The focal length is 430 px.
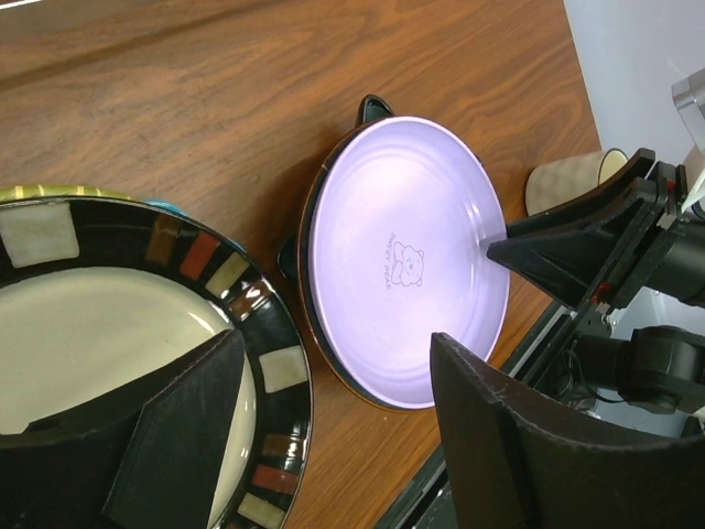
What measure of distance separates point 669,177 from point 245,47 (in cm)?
29.5

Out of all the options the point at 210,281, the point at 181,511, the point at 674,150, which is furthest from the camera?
the point at 674,150

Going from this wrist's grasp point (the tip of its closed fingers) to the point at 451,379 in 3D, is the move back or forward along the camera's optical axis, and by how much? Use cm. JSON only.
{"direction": "back", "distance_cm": 3.2}

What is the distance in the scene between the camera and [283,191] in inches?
12.27

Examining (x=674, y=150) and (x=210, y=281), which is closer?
(x=210, y=281)

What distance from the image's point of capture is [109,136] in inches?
9.65

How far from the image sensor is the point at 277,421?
0.831ft

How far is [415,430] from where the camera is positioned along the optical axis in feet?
1.294

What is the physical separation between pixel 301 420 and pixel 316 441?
0.273 feet

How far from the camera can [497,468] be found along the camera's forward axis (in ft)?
0.264

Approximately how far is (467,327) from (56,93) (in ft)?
1.042

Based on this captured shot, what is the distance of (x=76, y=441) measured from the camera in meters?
0.060

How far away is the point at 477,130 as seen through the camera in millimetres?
444

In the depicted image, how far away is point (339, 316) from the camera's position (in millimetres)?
273

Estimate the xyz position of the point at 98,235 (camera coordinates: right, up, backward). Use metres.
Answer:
(-0.123, 0.015, -0.200)

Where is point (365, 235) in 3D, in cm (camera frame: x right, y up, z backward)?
(0.4, 2.2, -29.5)

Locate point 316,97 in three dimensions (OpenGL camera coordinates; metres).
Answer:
(-0.033, 0.130, -0.327)

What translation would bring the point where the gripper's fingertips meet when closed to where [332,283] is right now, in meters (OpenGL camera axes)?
(-0.009, 0.015, -0.123)

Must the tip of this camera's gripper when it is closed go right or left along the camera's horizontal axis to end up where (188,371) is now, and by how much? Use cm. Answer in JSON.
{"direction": "left", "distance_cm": 3.2}

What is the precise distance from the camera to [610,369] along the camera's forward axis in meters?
0.488

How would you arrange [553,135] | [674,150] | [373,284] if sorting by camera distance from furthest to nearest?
1. [674,150]
2. [553,135]
3. [373,284]

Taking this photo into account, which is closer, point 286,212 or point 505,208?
point 286,212

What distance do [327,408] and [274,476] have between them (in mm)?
92

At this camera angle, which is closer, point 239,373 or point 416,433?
point 239,373

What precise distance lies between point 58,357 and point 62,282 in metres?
0.035

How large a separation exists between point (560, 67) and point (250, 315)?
52.1 cm

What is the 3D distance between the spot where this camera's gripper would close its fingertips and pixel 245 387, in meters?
0.123
